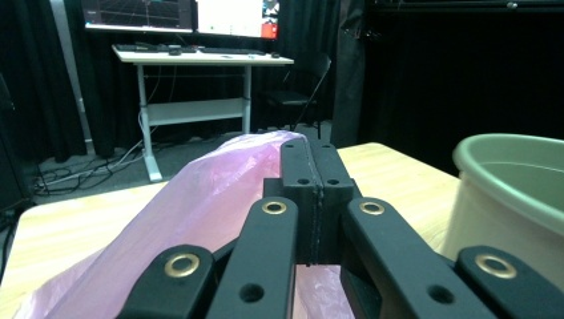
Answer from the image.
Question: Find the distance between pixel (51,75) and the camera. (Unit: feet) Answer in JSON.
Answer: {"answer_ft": 5.6}

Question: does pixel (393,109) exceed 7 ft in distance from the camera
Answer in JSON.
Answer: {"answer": false}

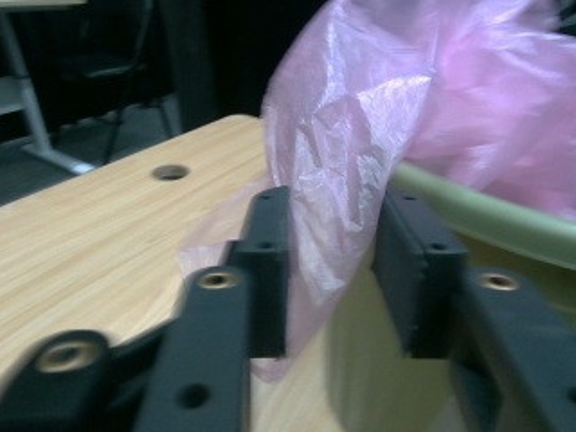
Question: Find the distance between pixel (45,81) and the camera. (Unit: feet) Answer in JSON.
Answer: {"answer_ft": 6.9}

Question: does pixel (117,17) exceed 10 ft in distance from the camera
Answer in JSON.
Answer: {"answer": false}

